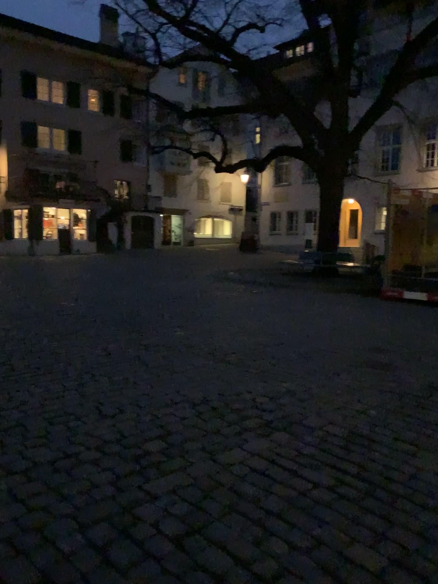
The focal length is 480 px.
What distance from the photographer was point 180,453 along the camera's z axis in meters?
2.92

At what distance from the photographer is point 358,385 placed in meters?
4.29

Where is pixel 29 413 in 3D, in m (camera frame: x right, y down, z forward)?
(-1.35, 0.91, 3.45)

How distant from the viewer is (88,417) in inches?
134

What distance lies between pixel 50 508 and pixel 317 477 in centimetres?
141

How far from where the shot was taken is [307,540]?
2135 mm

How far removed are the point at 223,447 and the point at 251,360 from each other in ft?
6.47

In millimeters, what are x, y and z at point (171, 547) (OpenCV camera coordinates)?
(-201, 1122, 2070)

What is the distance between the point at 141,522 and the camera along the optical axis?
2242 millimetres

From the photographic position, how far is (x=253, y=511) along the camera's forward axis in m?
2.35

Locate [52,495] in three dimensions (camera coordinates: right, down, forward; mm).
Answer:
(-836, 1057, 2439)

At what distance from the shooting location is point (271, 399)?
12.8 feet

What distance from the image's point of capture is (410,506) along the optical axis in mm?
2441

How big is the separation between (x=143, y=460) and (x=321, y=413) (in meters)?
1.46

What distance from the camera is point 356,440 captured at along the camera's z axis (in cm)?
318
